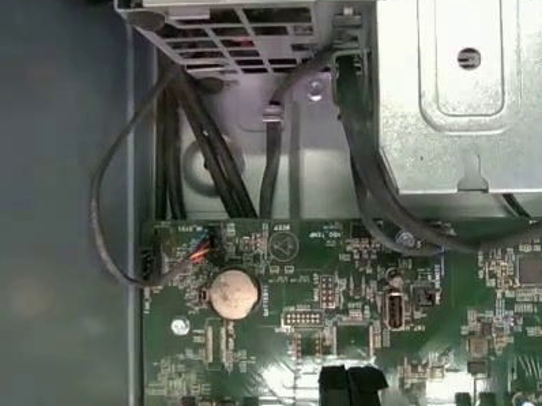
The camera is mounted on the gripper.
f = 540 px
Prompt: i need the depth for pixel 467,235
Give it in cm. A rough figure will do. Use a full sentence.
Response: Seen from the camera, pixel 467,235 lies at a depth of 22 cm.

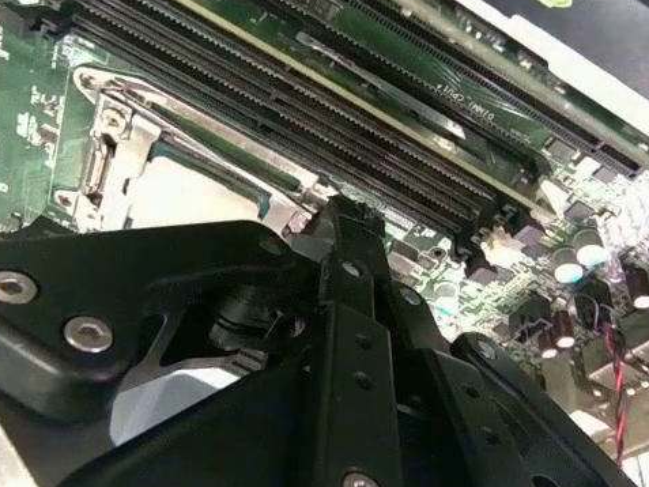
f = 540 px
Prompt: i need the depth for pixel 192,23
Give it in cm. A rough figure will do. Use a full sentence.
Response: Seen from the camera, pixel 192,23 lies at a depth of 15 cm.

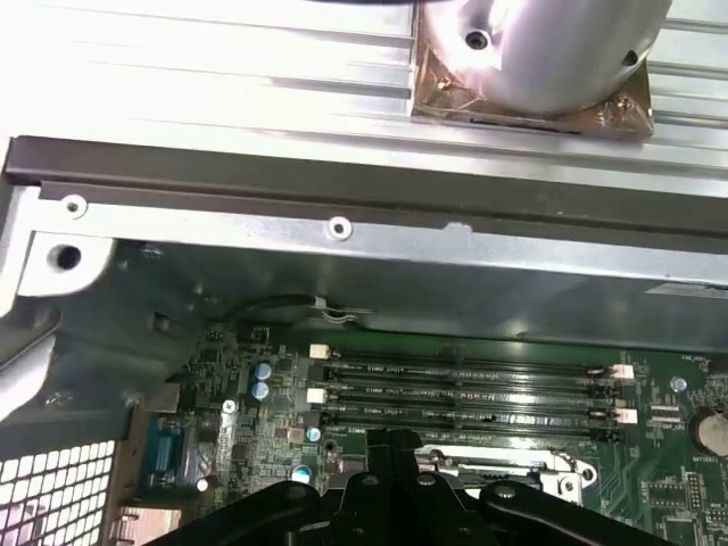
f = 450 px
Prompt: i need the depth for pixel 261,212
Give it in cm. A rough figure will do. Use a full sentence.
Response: Seen from the camera, pixel 261,212 lies at a depth of 9 cm.

